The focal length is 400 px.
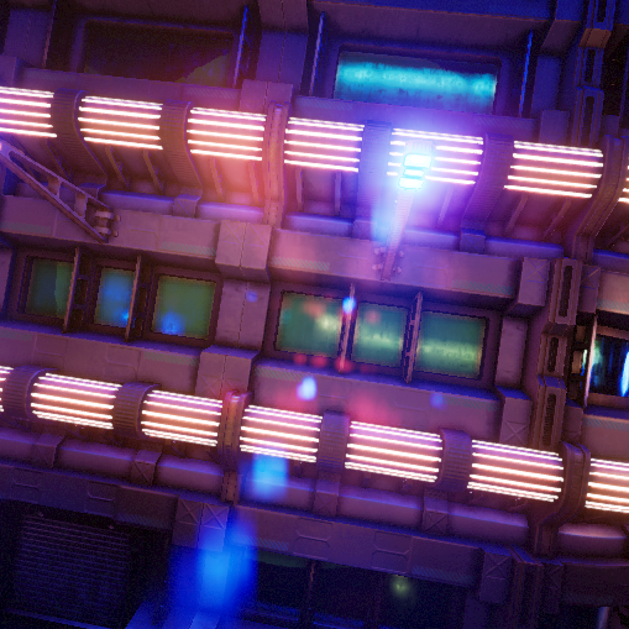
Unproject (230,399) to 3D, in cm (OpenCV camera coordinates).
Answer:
(-129, 135, 612)

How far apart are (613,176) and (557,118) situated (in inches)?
54.3

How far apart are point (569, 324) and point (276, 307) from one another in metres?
4.83

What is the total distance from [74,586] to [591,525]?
9.30 metres

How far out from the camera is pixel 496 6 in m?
6.93

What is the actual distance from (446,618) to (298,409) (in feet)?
15.0

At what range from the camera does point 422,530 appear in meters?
6.27

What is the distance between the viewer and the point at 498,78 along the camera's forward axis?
24.3 feet

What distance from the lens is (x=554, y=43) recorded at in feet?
22.9

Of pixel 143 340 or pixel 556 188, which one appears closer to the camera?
pixel 556 188

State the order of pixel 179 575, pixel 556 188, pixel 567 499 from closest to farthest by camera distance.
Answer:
pixel 567 499 → pixel 556 188 → pixel 179 575

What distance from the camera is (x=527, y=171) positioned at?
605cm

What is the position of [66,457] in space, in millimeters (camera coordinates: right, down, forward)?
(-4455, 2613, 7158)

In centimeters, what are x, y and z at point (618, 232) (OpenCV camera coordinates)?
(504, -132, 643)

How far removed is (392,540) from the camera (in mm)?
6135

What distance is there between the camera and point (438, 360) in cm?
707

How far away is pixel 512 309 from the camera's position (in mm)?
6454

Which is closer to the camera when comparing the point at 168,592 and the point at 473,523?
the point at 473,523

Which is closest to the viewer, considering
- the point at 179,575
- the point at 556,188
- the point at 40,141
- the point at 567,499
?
the point at 567,499

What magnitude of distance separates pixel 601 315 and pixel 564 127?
311 cm

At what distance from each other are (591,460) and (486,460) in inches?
63.7

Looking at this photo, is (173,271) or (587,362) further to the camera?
(173,271)

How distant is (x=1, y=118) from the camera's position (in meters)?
7.12
